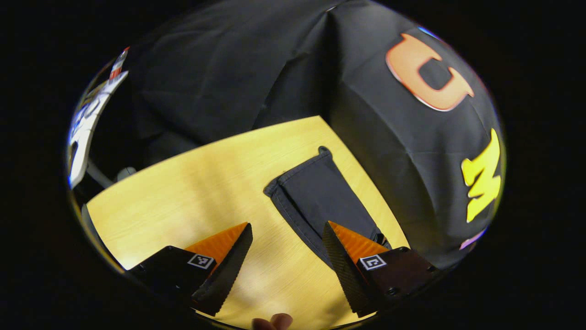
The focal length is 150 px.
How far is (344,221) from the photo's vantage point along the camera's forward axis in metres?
0.324

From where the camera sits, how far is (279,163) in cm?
32.4

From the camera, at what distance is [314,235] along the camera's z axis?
267 mm

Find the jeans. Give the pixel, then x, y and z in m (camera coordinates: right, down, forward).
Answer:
[316, 192], at (0.054, 0.064, 0.318)

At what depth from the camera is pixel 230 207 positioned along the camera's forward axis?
234mm

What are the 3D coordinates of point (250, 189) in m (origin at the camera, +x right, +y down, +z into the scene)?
(-0.079, 0.048, 0.268)

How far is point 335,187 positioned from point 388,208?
33.6 centimetres

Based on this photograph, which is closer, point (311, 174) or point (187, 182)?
point (187, 182)

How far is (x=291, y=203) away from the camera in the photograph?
27.9 centimetres

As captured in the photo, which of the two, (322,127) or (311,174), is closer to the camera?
(311,174)

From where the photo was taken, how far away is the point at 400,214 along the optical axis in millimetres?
466

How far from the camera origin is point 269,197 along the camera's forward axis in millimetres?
274

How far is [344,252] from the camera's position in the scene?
8.6 cm

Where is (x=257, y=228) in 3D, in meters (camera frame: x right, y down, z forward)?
(-0.060, 0.122, 0.231)

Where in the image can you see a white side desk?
(87, 128)

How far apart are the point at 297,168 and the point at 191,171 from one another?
218mm

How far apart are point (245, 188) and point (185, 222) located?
13.6cm

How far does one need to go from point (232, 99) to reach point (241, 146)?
13.86 inches

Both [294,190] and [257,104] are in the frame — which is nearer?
[294,190]
